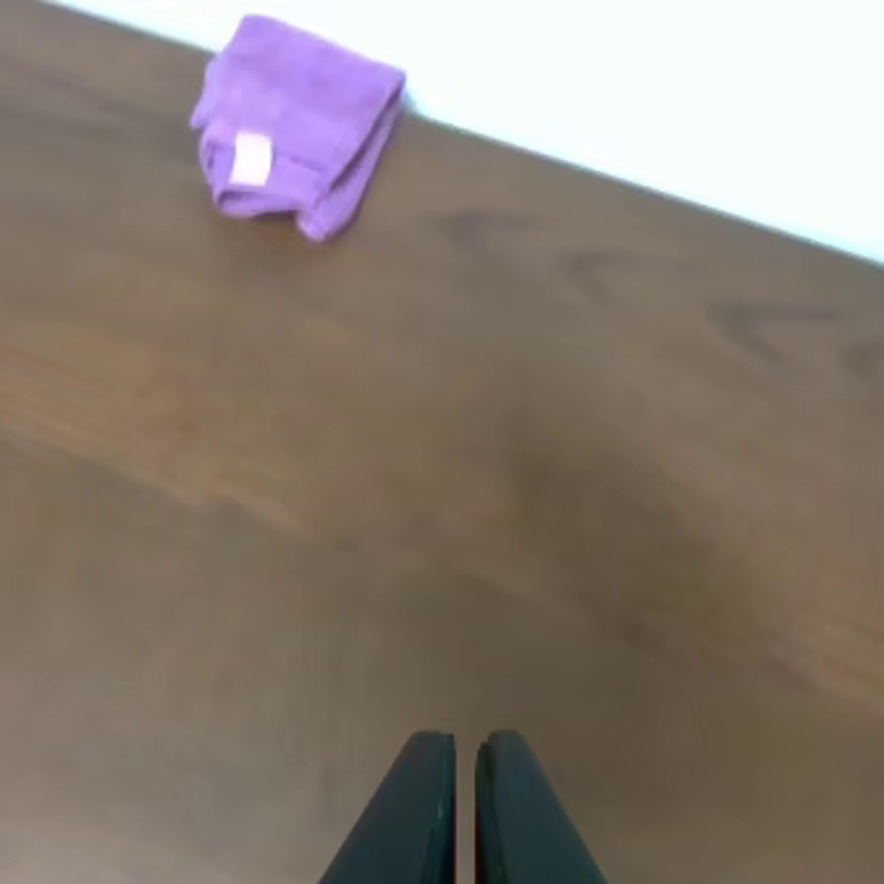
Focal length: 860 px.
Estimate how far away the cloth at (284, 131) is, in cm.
53.6
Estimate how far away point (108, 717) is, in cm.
38.7
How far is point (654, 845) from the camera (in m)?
0.40
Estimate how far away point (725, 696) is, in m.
0.44
